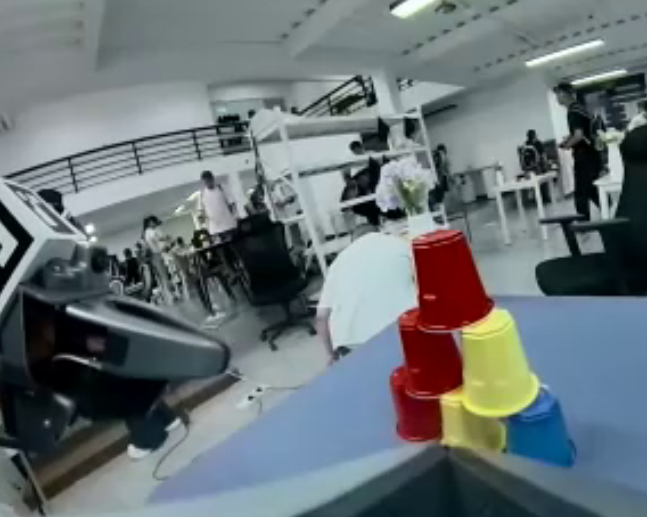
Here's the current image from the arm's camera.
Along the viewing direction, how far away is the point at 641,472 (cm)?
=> Roughly 17.6 cm from the viewpoint.
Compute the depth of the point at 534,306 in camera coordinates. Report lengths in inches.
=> That's 21.9 in.
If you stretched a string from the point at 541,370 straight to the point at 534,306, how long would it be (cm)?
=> approx 21.6 cm
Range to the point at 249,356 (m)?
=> Estimated at 3.105 m.
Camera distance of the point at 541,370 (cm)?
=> Roughly 37.9 cm.
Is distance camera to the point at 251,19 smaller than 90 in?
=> no
